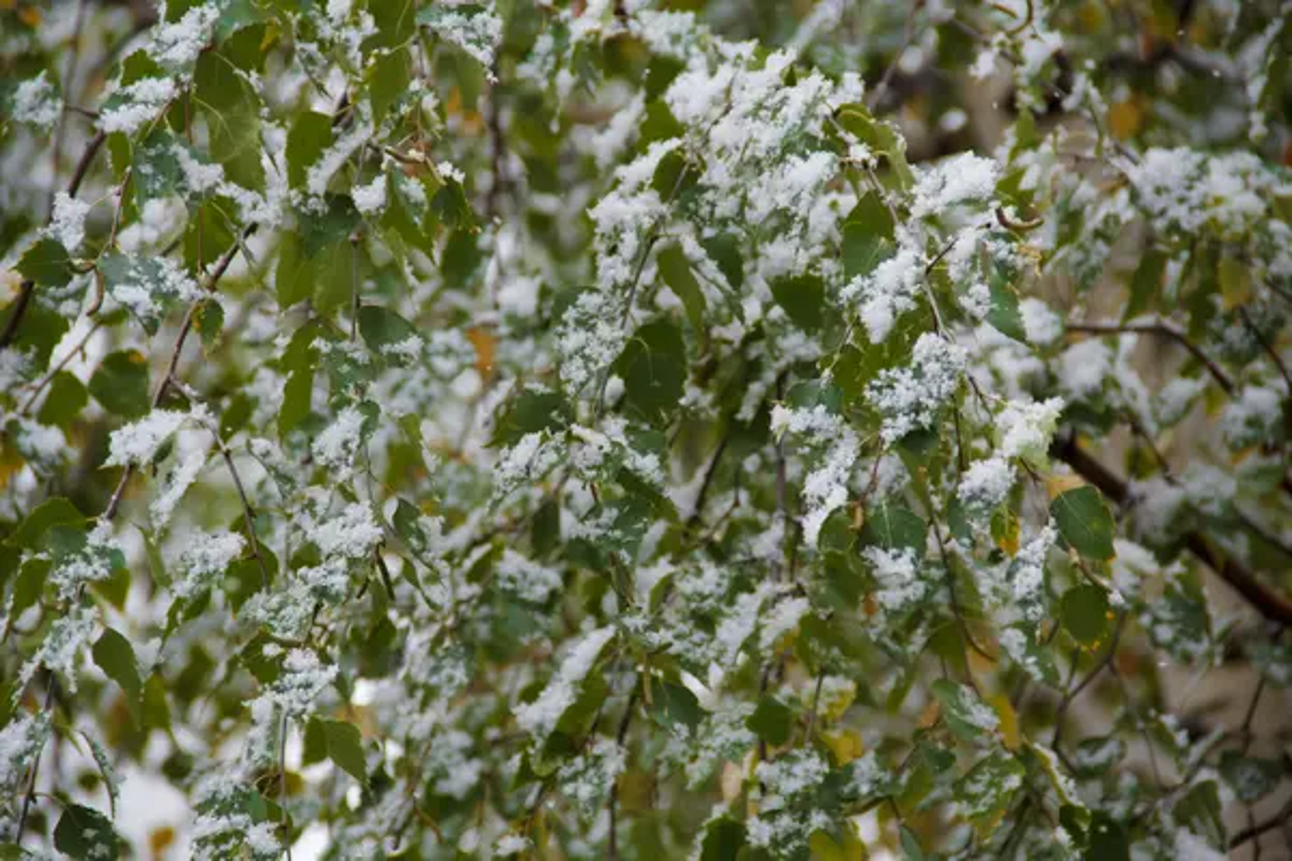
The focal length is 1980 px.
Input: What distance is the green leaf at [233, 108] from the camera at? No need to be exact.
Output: Maybe 82cm.
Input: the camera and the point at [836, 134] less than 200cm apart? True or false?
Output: true
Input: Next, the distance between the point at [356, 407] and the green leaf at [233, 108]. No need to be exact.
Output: The distance is about 13cm.
